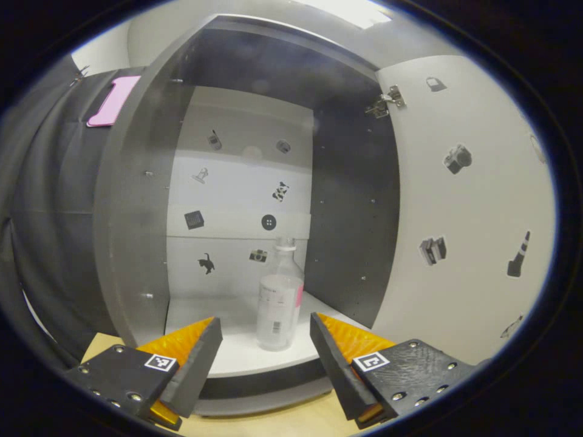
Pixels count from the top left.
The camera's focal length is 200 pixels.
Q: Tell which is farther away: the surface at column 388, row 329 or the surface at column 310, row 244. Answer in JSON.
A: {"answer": "surface at column 310, row 244"}
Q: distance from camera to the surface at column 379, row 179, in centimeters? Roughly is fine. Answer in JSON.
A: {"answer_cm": 33}
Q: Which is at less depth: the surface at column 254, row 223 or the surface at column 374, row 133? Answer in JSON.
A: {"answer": "surface at column 374, row 133"}
